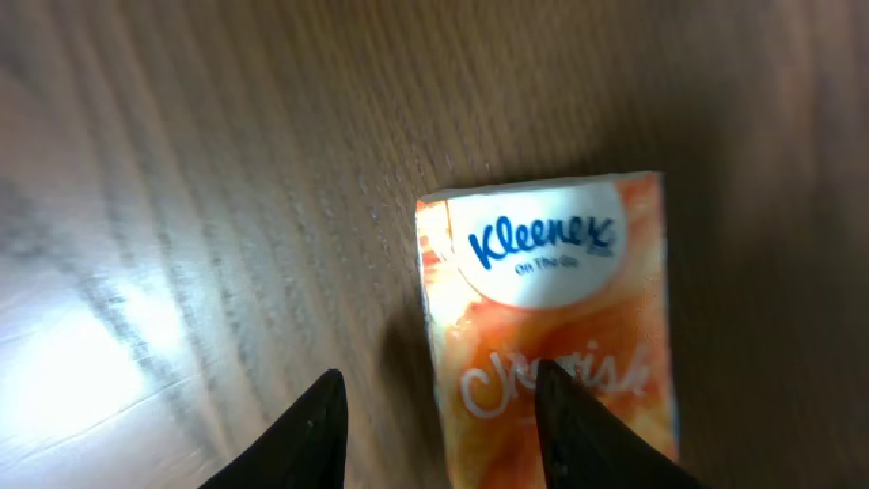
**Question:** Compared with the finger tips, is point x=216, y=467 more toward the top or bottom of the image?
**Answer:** bottom

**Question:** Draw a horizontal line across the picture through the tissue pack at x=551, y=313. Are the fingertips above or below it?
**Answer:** below

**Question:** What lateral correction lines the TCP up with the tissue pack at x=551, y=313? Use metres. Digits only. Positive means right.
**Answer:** 0.025

